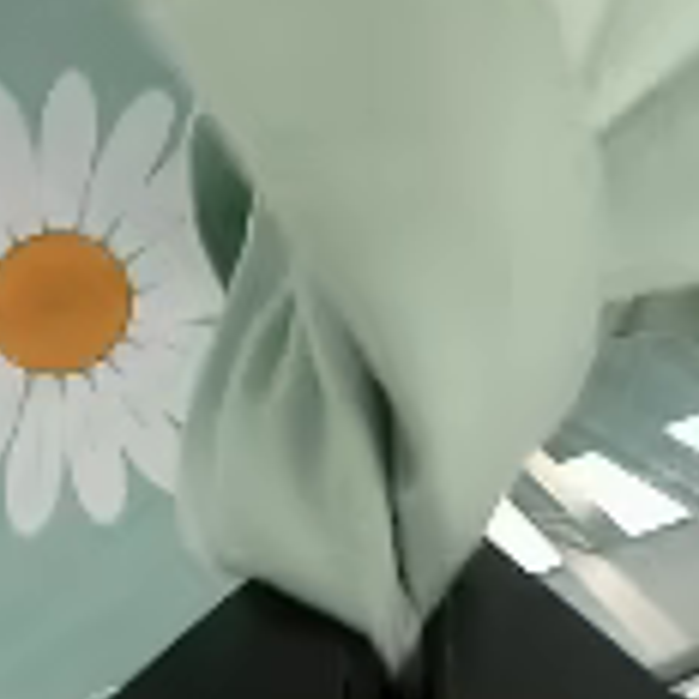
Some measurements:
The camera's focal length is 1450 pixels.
The spot at pixel <659, 539> has a depth from the camera of 46.1 cm.
The distance from the camera to the spot at pixel <629, 557> is 45.8 cm.
In the comparison between the spot at pixel <51, 250> and the spot at pixel <581, 563>, the closer to the camera is the spot at pixel <51, 250>.
The estimated depth of the spot at pixel <153, 87> from the camera is 37.0 cm.
As far as I can tell, the spot at pixel <51, 274> is 36.8 cm from the camera.
Looking through the camera, the spot at pixel <105, 201> is about 37.0 cm away.
